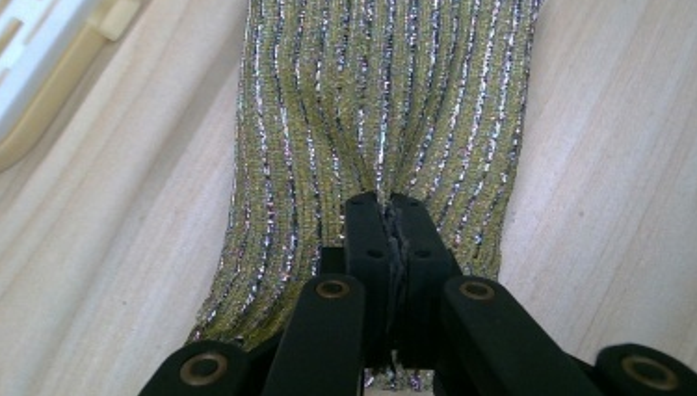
What's the range from the camera to the cloth near x=381, y=103 in inches?
~4.8 inches.

